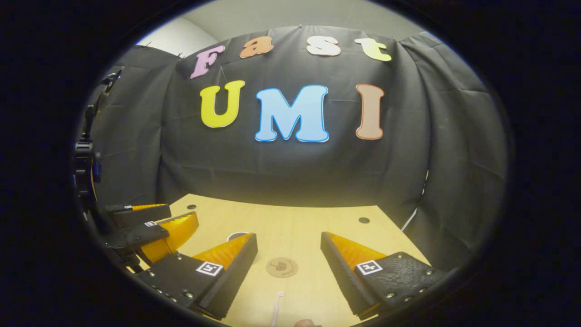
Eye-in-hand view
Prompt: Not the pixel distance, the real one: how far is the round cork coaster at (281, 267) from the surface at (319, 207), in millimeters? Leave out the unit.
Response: 429

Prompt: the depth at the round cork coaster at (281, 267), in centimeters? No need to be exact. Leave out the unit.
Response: 33

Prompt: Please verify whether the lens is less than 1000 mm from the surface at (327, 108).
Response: yes

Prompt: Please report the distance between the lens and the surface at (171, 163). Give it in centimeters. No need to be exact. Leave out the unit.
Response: 77

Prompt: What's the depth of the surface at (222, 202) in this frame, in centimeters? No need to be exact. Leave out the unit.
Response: 70

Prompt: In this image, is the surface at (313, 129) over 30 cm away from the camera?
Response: yes

